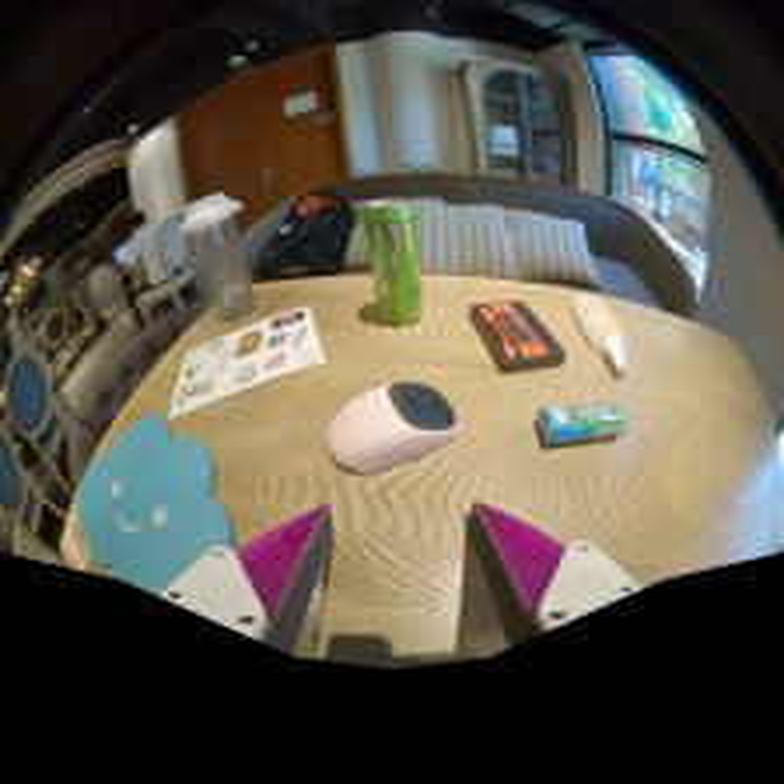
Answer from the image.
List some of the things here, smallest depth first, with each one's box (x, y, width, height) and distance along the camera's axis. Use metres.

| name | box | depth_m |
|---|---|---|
| green gum pack | [536, 402, 90, 42] | 0.218 |
| pink computer mouse | [329, 382, 129, 90] | 0.227 |
| green beverage can | [364, 200, 60, 126] | 0.283 |
| clear plastic cup | [182, 192, 74, 130] | 0.329 |
| white sticker sheet | [168, 308, 158, 112] | 0.372 |
| striped pillow | [504, 210, 98, 77] | 0.885 |
| gray sofa | [242, 175, 454, 143] | 0.900 |
| striped pillow | [420, 203, 102, 77] | 0.970 |
| black backpack | [259, 192, 98, 88] | 1.097 |
| striped pillow | [343, 200, 98, 70] | 1.107 |
| blue chair | [136, 214, 70, 108] | 1.745 |

